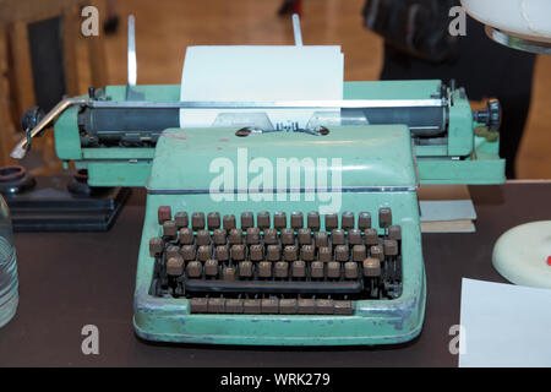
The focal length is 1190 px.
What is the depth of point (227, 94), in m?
1.545
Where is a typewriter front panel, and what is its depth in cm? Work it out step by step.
Location: (282, 261)
Edge pixels: (140, 268), (419, 251)
Size in pixels = sqrt((419 - 140)^2 + (268 - 251)^2) = 280 px
Real size ≈ 33.1 cm
Depth = focal length * real size / size in pixels = 1190 * 33.1 / 280 = 140.7 cm
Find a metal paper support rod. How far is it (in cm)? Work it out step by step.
Location: (274, 104)
Edge pixels: (88, 104), (443, 102)
Size in pixels = sqrt((443 - 88)^2 + (104 - 102)^2) = 355 px
Real size ≈ 45.5 cm
Depth = focal length * real size / size in pixels = 1190 * 45.5 / 355 = 152.5 cm
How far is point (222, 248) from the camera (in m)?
1.416
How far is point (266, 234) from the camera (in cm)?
142.4
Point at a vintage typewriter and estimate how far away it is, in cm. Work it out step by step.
Location: (285, 223)
Edge pixels: (14, 153), (502, 179)
Size in pixels = sqrt((502 - 14)^2 + (179 - 153)^2) = 489 px
Real size ≈ 59.6 cm
Depth = focal length * real size / size in pixels = 1190 * 59.6 / 489 = 145.0 cm
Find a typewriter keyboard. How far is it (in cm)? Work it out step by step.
Location: (274, 262)
Edge pixels: (154, 262), (399, 262)
Size in pixels = 399 - 154 = 245 px
Real size ≈ 29.0 cm
Depth = focal length * real size / size in pixels = 1190 * 29.0 / 245 = 140.9 cm
